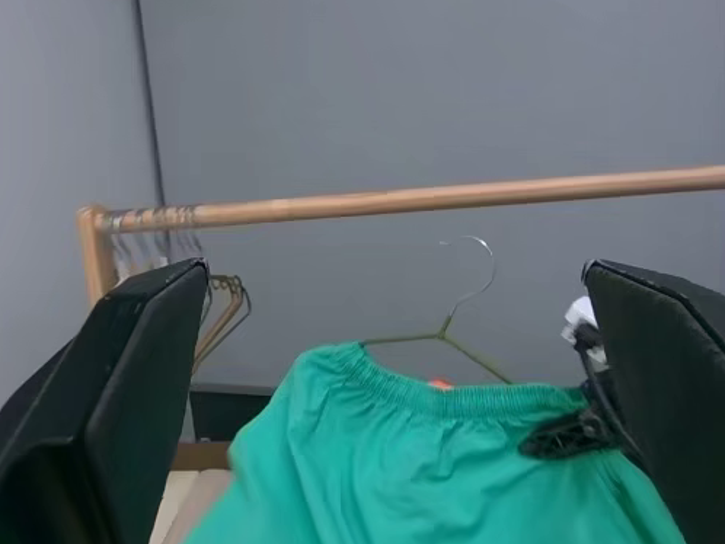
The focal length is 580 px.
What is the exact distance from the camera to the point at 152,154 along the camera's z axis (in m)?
1.42

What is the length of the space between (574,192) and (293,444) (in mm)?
414

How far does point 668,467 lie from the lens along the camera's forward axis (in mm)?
85

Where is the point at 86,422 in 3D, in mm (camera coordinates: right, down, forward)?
(-30, 16, 61)

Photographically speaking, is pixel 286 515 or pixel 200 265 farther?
pixel 286 515

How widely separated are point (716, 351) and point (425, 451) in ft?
1.28

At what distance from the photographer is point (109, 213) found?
674mm

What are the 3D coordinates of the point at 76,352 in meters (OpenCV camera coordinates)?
(-0.035, 0.010, 0.069)

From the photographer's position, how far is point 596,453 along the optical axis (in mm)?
424

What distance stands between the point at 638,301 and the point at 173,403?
2.91 inches

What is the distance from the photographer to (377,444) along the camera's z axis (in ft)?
1.48

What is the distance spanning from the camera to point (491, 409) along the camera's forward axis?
459mm

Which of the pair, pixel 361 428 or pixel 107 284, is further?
pixel 107 284

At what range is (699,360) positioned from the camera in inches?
2.95

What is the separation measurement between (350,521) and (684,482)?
1.176ft

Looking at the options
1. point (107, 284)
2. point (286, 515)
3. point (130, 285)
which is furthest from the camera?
point (107, 284)

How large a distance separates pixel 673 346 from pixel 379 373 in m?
0.40

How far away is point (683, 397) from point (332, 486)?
1.222ft

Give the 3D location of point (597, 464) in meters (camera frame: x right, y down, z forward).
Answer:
(0.170, 0.140, 0.421)

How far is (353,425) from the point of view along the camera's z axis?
1.512 ft

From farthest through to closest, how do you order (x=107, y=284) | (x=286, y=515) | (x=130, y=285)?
(x=107, y=284) → (x=286, y=515) → (x=130, y=285)

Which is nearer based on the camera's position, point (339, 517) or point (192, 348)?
point (192, 348)

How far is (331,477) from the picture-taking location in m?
0.42
